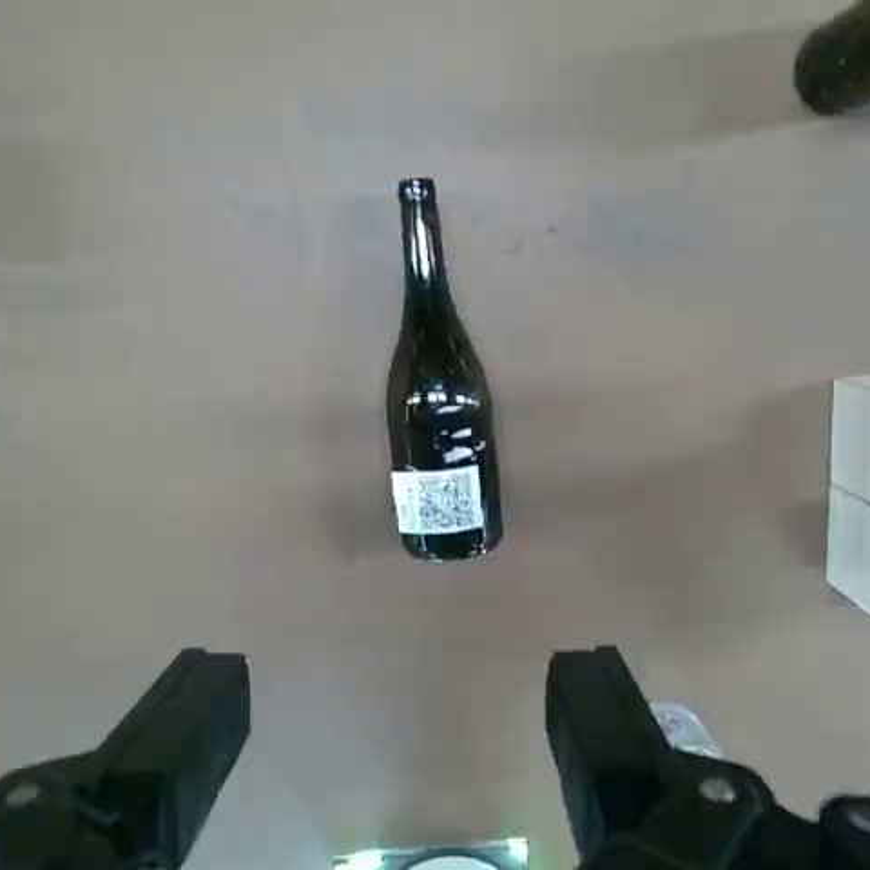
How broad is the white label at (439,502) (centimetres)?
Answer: 6.6 centimetres.
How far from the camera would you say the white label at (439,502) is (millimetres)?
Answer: 540 millimetres.
